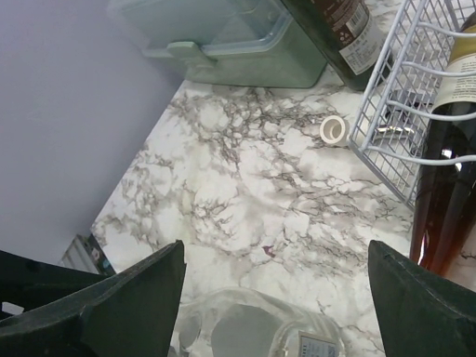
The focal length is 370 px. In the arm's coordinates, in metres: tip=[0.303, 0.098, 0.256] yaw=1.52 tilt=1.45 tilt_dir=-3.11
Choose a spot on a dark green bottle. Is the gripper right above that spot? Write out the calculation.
Dark green bottle: at (326, 5)
Going straight down, the gripper lands at: (438, 342)
Error right in the image: about -0.006 m
Error up in the image: about 0.318 m
Image right, in the arm's axes = (cos(yaw), sin(yaw)) = (cos(1.52), sin(1.52)) = (0.051, 0.999)
Image up, in the arm's axes = (-sin(yaw), cos(yaw)) = (-0.999, 0.051)
Move = error right * image right + error up * image up = -0.006 * (0.051, 0.999) + 0.318 * (-0.999, 0.051) = (-0.318, 0.010) m
New position = tip + move = (0.303, 0.098) + (-0.318, 0.010) = (-0.015, 0.108) m
Length of the move = sqrt((-0.318)^2 + 0.010^2) = 0.318 m
Lined up (within 0.02 m)? 0.318 >= 0.02, so no
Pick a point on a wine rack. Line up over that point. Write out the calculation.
Wine rack: at (389, 132)
Going straight down, the gripper lands at: (438, 342)
Error right in the image: about -0.002 m
Error up in the image: about 0.231 m
Image right, in the arm's axes = (cos(yaw), sin(yaw)) = (cos(1.52), sin(1.52)) = (0.051, 0.999)
Image up, in the arm's axes = (-sin(yaw), cos(yaw)) = (-0.999, 0.051)
Move = error right * image right + error up * image up = -0.002 * (0.051, 0.999) + 0.231 * (-0.999, 0.051) = (-0.231, 0.010) m
New position = tip + move = (0.303, 0.098) + (-0.231, 0.010) = (0.072, 0.108) m
Length of the move = sqrt((-0.231)^2 + 0.010^2) = 0.231 m
Already lined up (within 0.02 m)? 0.231 >= 0.02, so no
